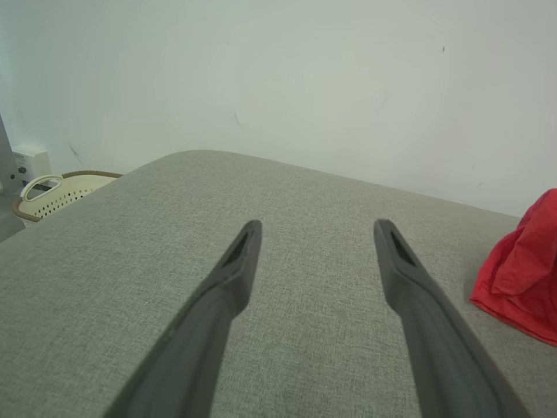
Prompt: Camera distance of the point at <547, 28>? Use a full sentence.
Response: The point at <547, 28> appears at a camera distance of 42.1 centimetres.

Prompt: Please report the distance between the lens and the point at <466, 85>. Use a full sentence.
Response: The distance from the camera to the point at <466, 85> comes out to 49.4 centimetres.

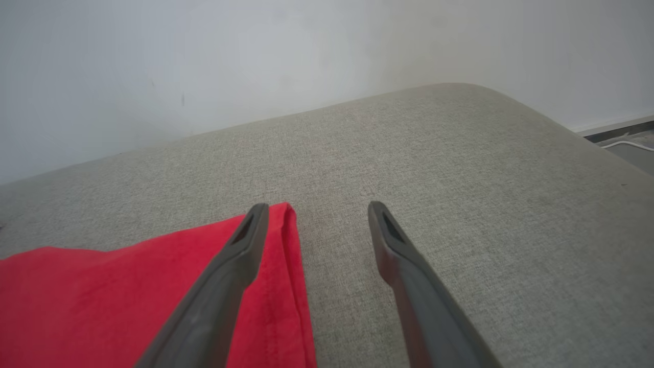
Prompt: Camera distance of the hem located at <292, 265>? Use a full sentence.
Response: The hem located at <292, 265> appears at a camera distance of 13.9 centimetres.

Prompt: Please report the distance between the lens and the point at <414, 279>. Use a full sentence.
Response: The distance from the camera to the point at <414, 279> comes out to 7.1 centimetres.

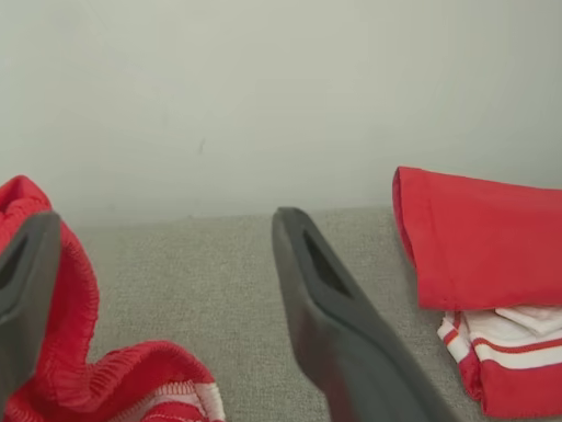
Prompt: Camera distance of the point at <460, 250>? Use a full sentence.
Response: The point at <460, 250> appears at a camera distance of 31.5 centimetres.

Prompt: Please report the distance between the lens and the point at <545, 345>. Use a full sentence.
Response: The distance from the camera to the point at <545, 345> comes out to 27.7 centimetres.

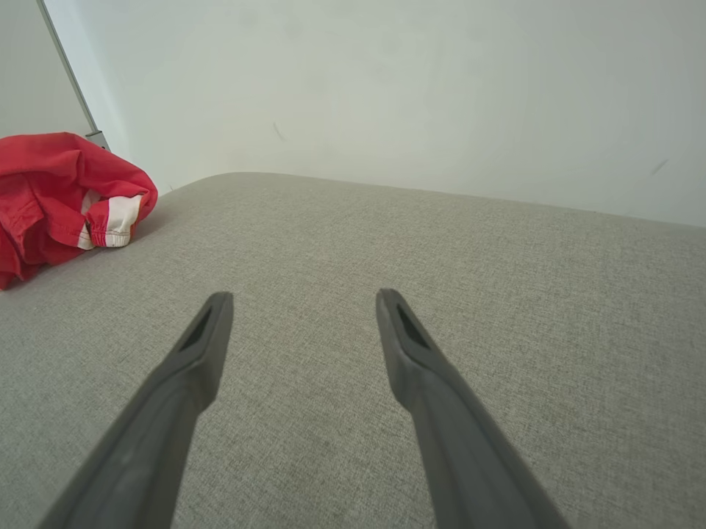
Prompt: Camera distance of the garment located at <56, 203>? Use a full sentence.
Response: The garment located at <56, 203> appears at a camera distance of 32.0 centimetres.

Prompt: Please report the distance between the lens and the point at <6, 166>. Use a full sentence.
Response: The distance from the camera to the point at <6, 166> comes out to 28.6 centimetres.

